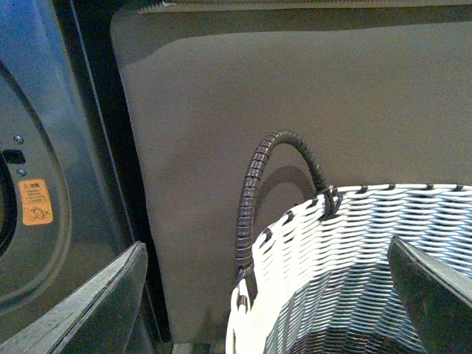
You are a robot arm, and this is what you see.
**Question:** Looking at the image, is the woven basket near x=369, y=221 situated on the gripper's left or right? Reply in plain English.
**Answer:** Should be right.

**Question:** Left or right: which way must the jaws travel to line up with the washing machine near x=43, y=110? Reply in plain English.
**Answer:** From what I can see, left.

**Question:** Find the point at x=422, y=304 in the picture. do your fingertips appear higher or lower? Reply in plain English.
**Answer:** The fingertips are higher in the picture.

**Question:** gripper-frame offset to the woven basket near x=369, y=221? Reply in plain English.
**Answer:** Shift 0.141 metres to the right, 0.135 metres down and 0.187 metres forward.

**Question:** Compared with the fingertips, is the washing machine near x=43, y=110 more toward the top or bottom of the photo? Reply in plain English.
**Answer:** The washing machine near x=43, y=110 is closer to the top edge than the fingertips.

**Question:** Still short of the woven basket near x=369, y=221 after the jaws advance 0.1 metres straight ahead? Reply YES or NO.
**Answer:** YES

